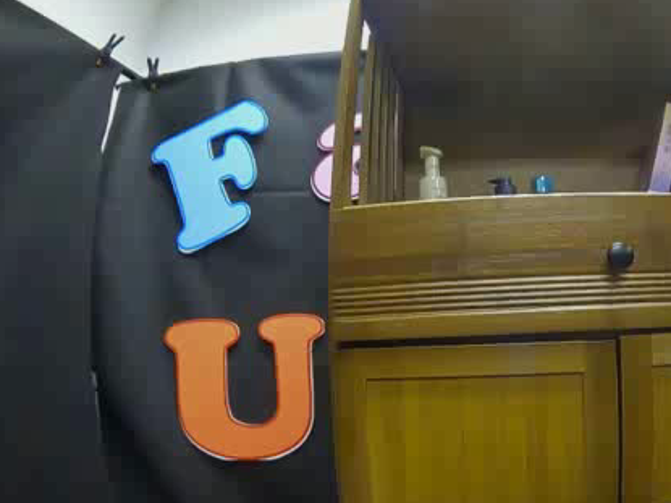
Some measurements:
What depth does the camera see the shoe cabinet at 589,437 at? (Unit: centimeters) 37.6
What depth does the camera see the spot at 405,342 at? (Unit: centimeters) 44.1
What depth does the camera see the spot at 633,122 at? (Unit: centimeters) 76.8
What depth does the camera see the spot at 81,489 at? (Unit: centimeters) 73.7
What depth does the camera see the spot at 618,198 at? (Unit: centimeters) 41.7
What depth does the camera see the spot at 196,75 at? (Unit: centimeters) 109.0
